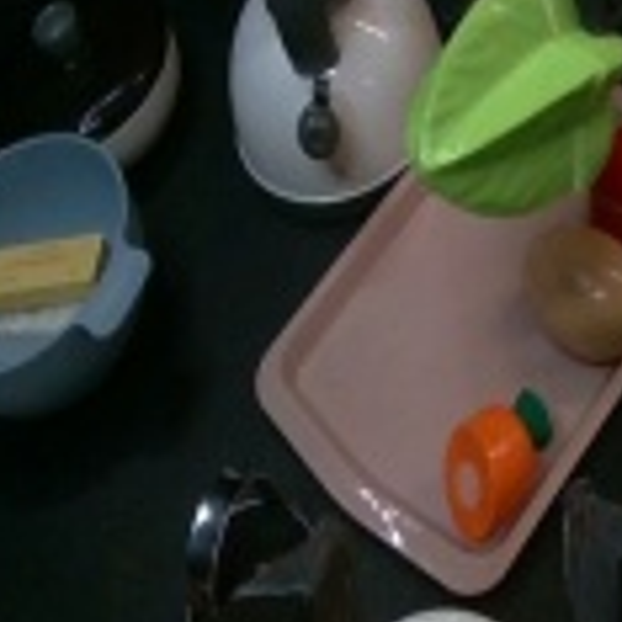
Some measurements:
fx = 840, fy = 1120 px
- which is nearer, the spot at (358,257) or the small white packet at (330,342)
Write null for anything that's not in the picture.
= null
